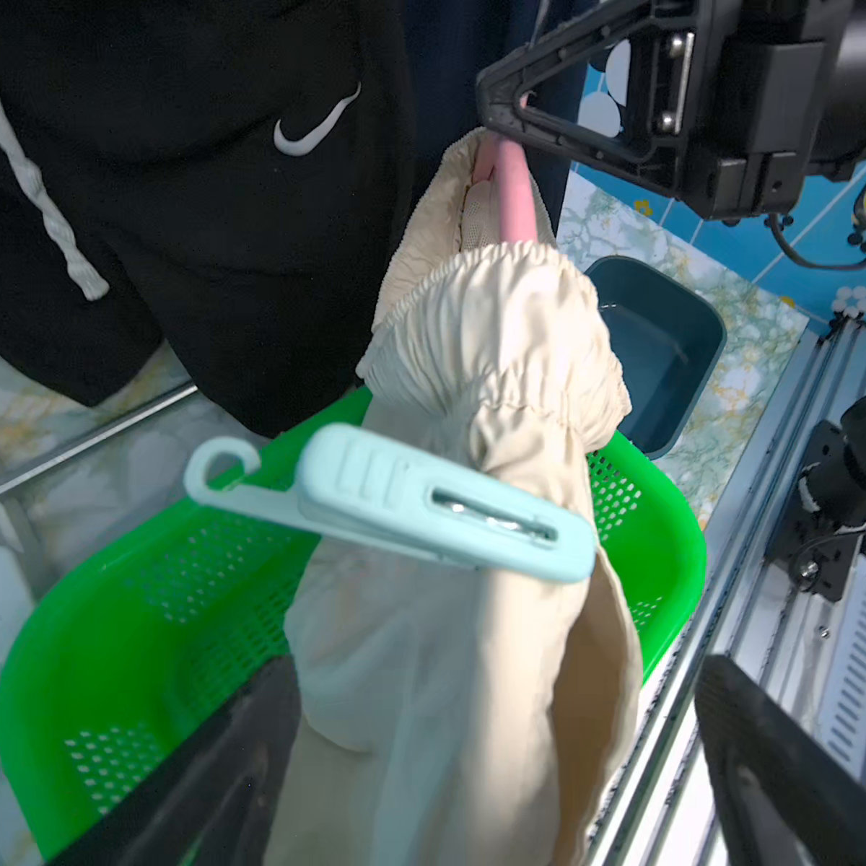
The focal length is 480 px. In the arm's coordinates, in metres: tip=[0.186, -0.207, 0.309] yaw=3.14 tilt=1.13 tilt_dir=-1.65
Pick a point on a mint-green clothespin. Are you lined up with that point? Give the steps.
Mint-green clothespin: pixel (408, 503)
Where the gripper would land if lowered straight down: (487, 681)
Gap right in the image ~ -0.018 m
Gap up in the image ~ 0.022 m
Image right, in the arm's axes = (cos(yaw), sin(yaw)) = (cos(3.14), sin(3.14)) = (-1.000, 0.002)
Image up, in the arm's axes = (-sin(yaw), cos(yaw)) = (-0.002, -1.000)
Move = gap right * image right + gap up * image up = -0.018 * (-1.000, 0.002) + 0.022 * (-0.002, -1.000) = (0.018, -0.022) m
Target = tip + move = (0.186, -0.207) + (0.018, -0.022) = (0.204, -0.229) m
Distance to move = sqrt(0.018**2 + (-0.022)**2) = 0.028 m
Lined up (within 0.02 m)? 0.028 >= 0.02, so no
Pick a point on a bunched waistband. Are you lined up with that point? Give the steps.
Bunched waistband: pixel (491, 359)
Where the gripper would land if lowered straight down: (487, 681)
Gap right in the image ~ -0.002 m
Gap up in the image ~ 0.058 m
Image right, in the arm's axes = (cos(yaw), sin(yaw)) = (cos(3.14), sin(3.14)) = (-1.000, 0.002)
Image up, in the arm's axes = (-sin(yaw), cos(yaw)) = (-0.002, -1.000)
Move = gap right * image right + gap up * image up = -0.002 * (-1.000, 0.002) + 0.058 * (-0.002, -1.000) = (0.002, -0.058) m
Target = tip + move = (0.186, -0.207) + (0.002, -0.058) = (0.188, -0.265) m
Distance to move = sqrt(0.002**2 + (-0.058)**2) = 0.058 m
Lined up (within 0.02 m)? 0.058 >= 0.02, so no
